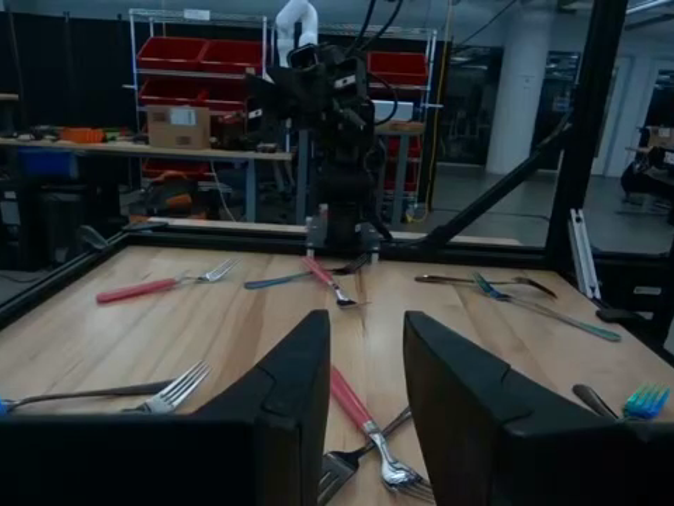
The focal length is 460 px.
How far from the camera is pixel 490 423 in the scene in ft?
0.207

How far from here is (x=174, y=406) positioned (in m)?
0.375

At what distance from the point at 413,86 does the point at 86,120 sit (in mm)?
2750

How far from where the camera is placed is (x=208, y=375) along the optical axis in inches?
16.62

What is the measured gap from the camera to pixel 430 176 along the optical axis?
12.428ft

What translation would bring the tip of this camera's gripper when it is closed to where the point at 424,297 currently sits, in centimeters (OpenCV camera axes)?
(11.1, 4.1, 51.8)

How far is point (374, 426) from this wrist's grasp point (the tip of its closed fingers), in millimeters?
282

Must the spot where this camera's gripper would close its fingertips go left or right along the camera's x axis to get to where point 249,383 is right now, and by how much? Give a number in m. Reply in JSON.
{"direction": "left", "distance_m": 0.023}

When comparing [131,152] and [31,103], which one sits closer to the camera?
[131,152]

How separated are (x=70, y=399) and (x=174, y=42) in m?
3.961

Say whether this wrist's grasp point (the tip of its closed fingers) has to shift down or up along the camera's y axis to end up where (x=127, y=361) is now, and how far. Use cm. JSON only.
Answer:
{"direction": "down", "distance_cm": 8.5}

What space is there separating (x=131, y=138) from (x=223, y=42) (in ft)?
4.451

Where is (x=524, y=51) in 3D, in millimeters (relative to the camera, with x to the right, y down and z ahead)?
(2035, -2189, 4928)

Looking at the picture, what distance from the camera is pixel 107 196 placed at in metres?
2.915

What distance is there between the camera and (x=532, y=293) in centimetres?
66.3

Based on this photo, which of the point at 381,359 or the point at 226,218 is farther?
the point at 226,218

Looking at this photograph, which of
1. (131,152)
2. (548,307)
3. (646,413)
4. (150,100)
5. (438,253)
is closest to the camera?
(646,413)

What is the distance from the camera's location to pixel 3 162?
3578mm

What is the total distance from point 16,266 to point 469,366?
3.334 meters

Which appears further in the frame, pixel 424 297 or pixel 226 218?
pixel 226 218

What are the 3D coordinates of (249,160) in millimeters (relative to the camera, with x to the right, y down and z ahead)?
(-558, -583, 2887)

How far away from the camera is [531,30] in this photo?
4.864 meters

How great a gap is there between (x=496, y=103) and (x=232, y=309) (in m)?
5.244

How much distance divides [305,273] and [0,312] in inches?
14.77

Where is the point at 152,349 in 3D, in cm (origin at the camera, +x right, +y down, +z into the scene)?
(-18.8, 9.8, 45.9)

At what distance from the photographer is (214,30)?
4076 millimetres

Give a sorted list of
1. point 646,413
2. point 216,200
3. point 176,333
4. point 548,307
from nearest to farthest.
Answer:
1. point 646,413
2. point 176,333
3. point 548,307
4. point 216,200
